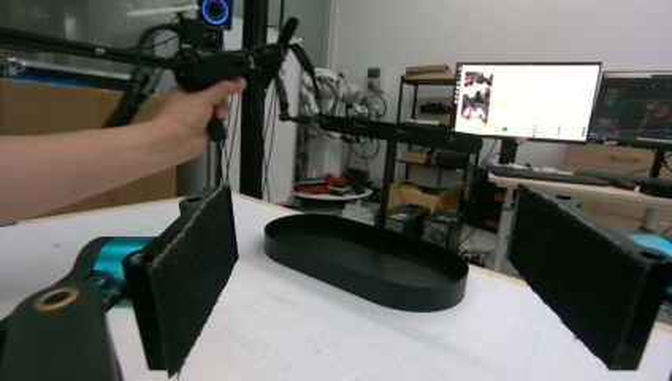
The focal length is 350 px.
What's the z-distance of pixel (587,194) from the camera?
1.241 m
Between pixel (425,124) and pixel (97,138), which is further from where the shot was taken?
Pixel (425,124)
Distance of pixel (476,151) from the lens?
0.409 m
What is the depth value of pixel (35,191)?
0.306 m
